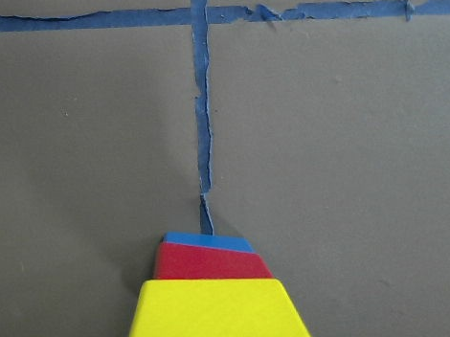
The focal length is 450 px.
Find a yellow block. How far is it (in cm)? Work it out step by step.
Position in the image: (196, 314)
Edge pixels: (135, 315), (298, 315)
Size in pixels = 298 - 135 = 163 px
Real size ≈ 5.4 cm
Distance from the camera = focal length × real size / size in pixels = 450 × 5.4 / 163 = 14.9 cm
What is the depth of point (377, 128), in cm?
27.2
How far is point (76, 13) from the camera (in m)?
0.262
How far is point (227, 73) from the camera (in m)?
0.267
